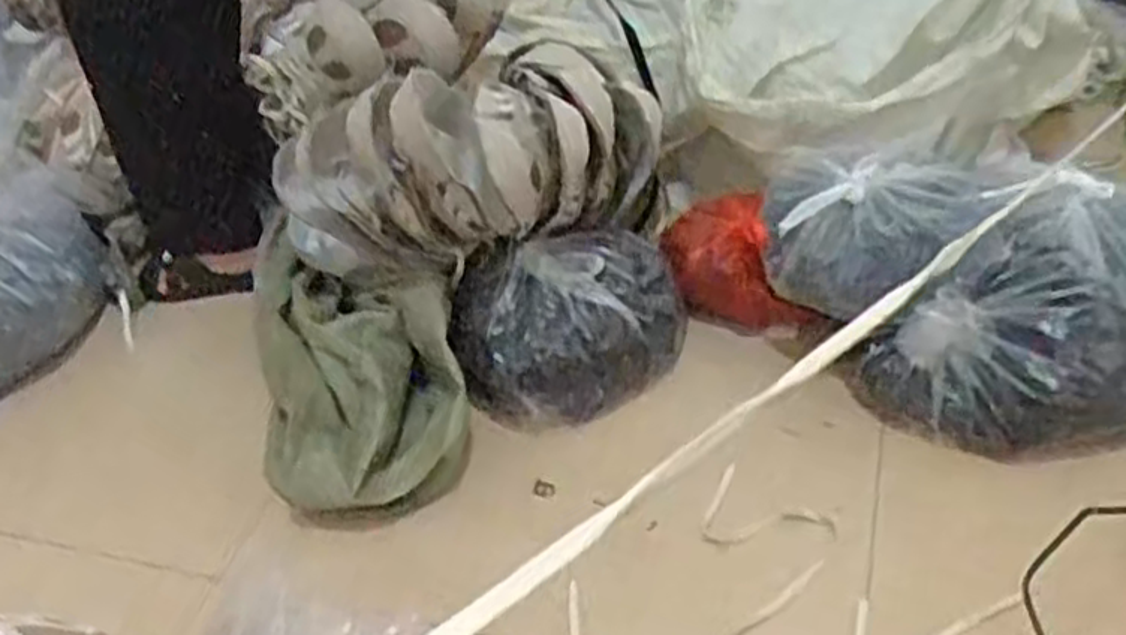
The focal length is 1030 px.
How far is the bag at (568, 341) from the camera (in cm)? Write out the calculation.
Edge pixels: (448, 331), (686, 331)
Real span ≈ 26.2 cm
Span in pixels = 686 - 448 = 238 px
Distance from the camera = focal length * real span / span in pixels = 1030 * 26.2 / 238 = 113.4 cm
